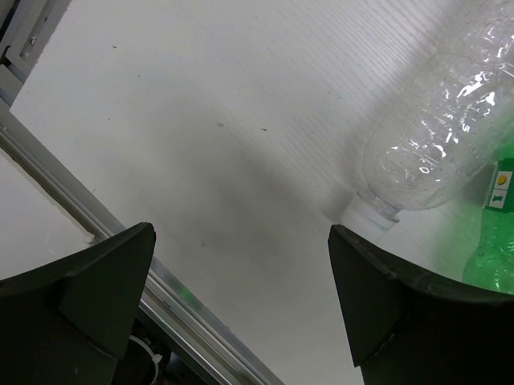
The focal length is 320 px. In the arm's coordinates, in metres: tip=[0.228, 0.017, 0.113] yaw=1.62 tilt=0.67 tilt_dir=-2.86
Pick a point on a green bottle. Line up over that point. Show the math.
Green bottle: pixel (490, 241)
Spot straight below the gripper: (268, 185)
Error right in the image ≈ 0.144 m
Error up in the image ≈ -0.020 m
Image right, in the arm's axes = (cos(yaw), sin(yaw)) = (cos(1.62), sin(1.62)) = (-0.049, 0.999)
Image up, in the arm's axes = (-sin(yaw), cos(yaw)) = (-0.999, -0.049)
Move = error right · image right + error up · image up = 0.144 · (-0.049, 0.999) + (-0.020) · (-0.999, -0.049) = (0.013, 0.145) m
Target = tip + move = (0.228, 0.017) + (0.013, 0.145) = (0.241, 0.162) m
Distance to move = √(0.013² + 0.145²) = 0.146 m
Lined up before the move (within 0.02 m)? 0.146 ≥ 0.02, so no
